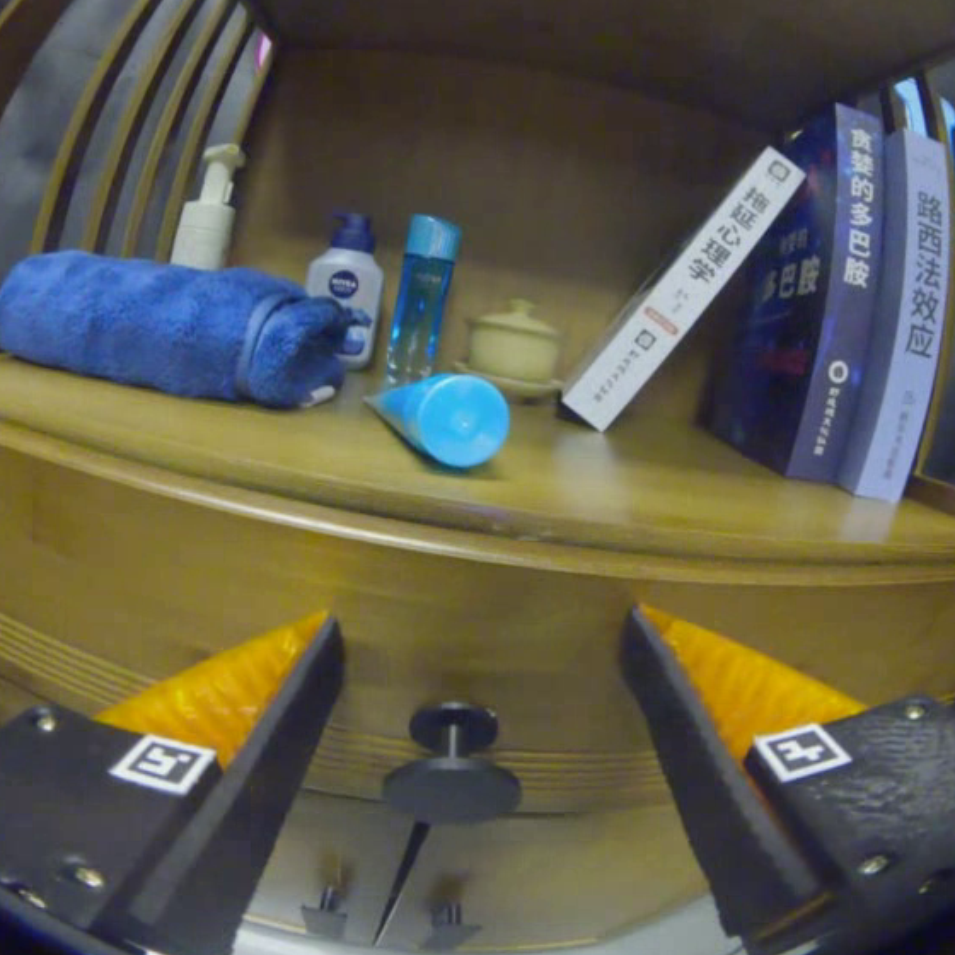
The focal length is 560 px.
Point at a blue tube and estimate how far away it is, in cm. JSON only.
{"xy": [442, 420], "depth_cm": 17.1}
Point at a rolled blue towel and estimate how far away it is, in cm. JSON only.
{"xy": [164, 324], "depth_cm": 19.6}
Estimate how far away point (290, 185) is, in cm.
43.7
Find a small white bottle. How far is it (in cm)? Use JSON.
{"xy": [348, 280], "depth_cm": 39.6}
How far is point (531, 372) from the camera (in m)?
0.38
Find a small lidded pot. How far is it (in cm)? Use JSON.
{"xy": [514, 343], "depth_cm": 37.6}
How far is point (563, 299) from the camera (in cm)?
47.1
